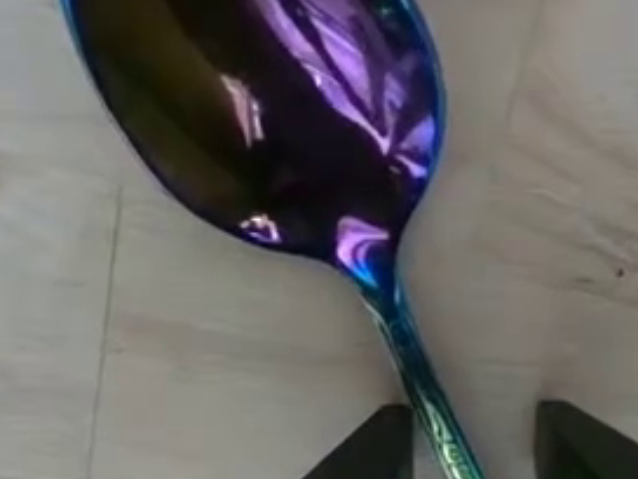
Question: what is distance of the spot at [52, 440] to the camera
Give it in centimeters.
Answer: Judging by eye, the spot at [52, 440] is 11.0 centimeters from the camera.

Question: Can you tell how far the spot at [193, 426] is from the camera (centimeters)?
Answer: The spot at [193, 426] appears at a camera distance of 10.6 centimeters.

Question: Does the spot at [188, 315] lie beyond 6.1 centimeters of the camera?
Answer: Yes.

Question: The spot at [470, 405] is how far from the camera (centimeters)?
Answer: Seen from the camera, the spot at [470, 405] lies at a depth of 9.9 centimeters.

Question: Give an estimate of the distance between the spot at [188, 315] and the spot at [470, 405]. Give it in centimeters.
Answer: The distance separating the spot at [188, 315] and the spot at [470, 405] is roughly 3.9 centimeters.

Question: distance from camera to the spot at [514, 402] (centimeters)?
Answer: From where the picture was taken, the spot at [514, 402] is about 9.8 centimeters away.

